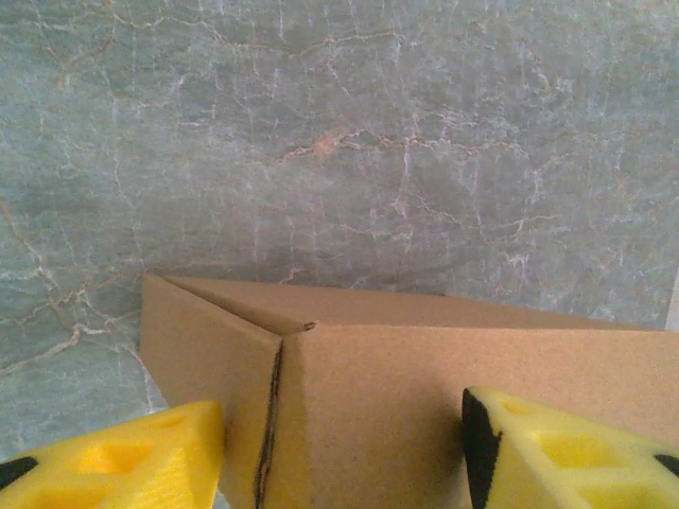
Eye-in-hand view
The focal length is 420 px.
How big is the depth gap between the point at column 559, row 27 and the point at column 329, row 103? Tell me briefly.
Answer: Close to 10.8 cm.
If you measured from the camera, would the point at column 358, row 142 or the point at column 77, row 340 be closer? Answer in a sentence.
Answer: That would be the point at column 77, row 340.
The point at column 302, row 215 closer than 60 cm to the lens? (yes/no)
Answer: yes
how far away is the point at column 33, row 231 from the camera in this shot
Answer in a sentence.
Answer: I'd say 16.8 cm.
